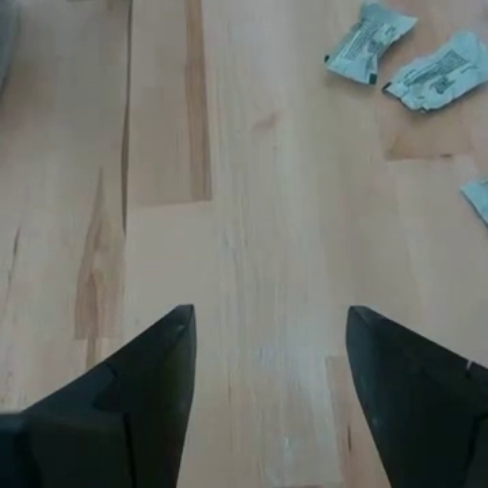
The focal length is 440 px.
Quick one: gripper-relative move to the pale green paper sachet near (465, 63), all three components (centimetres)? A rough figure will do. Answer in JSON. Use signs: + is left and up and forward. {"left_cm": -11, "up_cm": 7, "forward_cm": 16}
